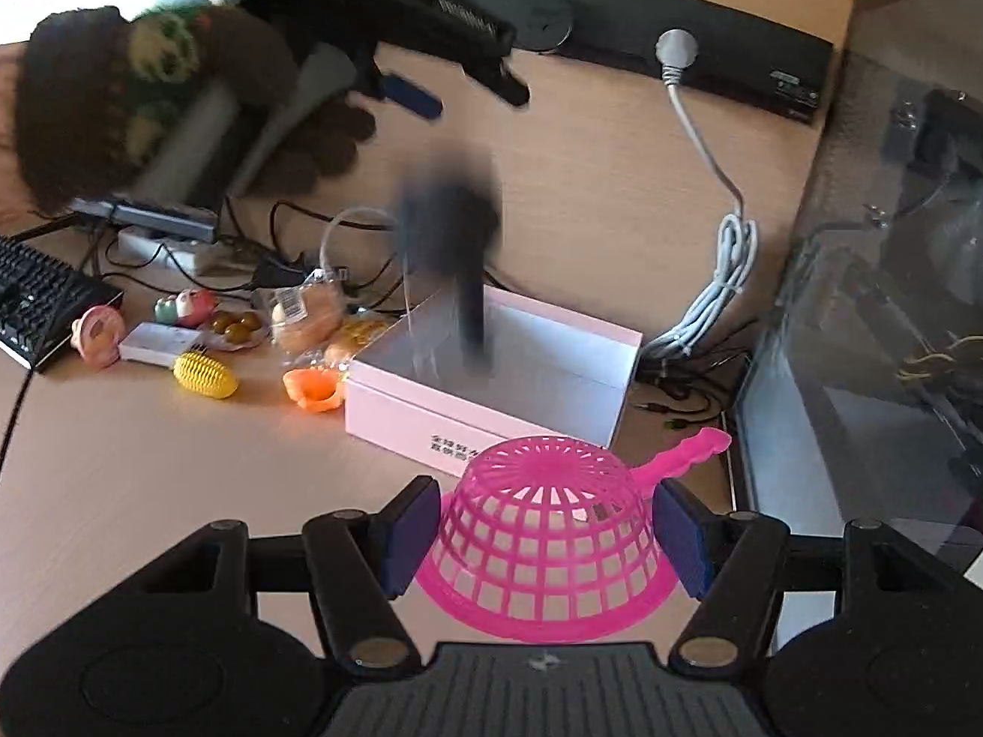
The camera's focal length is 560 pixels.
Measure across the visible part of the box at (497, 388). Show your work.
Actual size ≈ 22.9 cm
Edge pixels: (367, 348), (617, 425)
Size in the image = √((617 - 367)² + (425 - 348)²) = 262 px
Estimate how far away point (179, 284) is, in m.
0.570
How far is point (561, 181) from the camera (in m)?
0.544
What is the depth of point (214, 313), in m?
0.505
